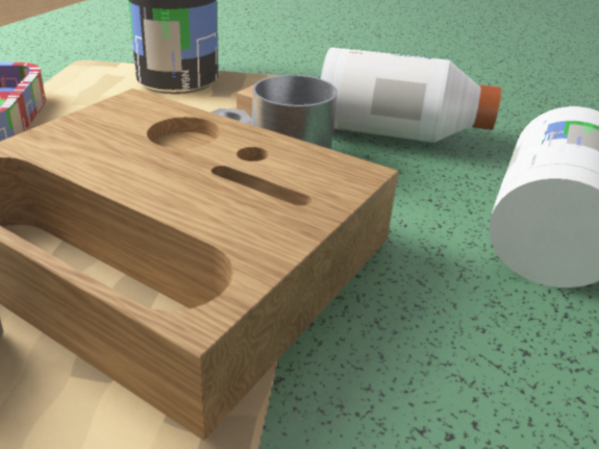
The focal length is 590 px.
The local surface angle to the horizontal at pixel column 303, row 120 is 90 degrees.
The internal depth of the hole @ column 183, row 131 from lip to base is 1 centimetre.
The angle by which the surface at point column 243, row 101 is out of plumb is 1 degree.
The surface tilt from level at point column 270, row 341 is 90 degrees.
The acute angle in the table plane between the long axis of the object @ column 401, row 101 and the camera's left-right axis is 14 degrees.
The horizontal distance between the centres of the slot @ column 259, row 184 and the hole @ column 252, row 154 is 3 centimetres.
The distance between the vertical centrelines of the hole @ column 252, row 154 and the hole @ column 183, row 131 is 5 centimetres.
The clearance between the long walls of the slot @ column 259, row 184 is 1 centimetre.
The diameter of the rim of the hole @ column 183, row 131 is 4 centimetres.
